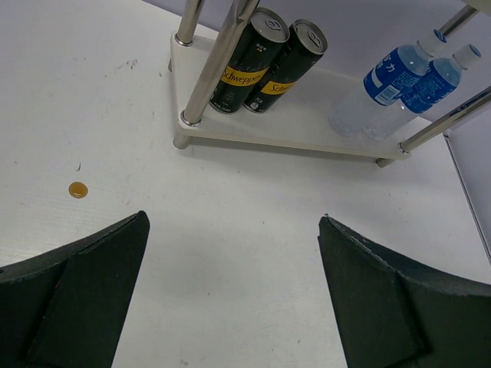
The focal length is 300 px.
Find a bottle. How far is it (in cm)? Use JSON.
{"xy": [404, 65], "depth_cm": 43.1}
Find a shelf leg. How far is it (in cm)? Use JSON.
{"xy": [241, 11], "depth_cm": 27.9}
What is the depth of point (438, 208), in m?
0.702
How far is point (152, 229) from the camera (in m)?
0.405
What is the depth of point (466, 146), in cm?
88.5
